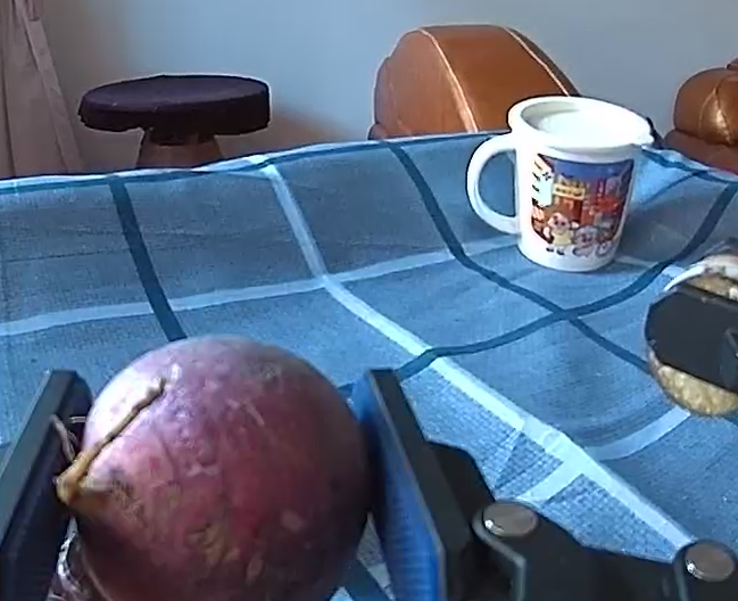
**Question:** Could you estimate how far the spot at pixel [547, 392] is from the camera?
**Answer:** 31.6 cm

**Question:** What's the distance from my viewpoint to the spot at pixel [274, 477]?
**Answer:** 8.9 cm

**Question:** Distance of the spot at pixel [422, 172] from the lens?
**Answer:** 49.5 cm

